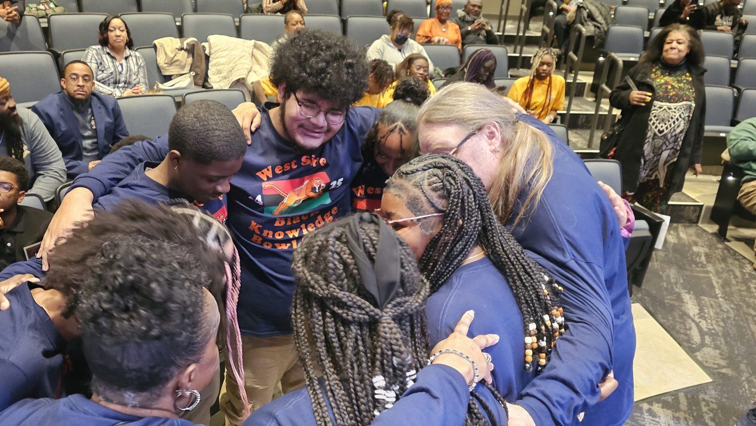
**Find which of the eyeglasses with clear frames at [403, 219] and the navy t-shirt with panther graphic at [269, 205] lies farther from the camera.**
The navy t-shirt with panther graphic, by depth.

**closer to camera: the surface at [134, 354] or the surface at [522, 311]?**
Pretty sure it's the surface at [134, 354].

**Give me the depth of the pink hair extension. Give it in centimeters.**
That's 138.5 cm.

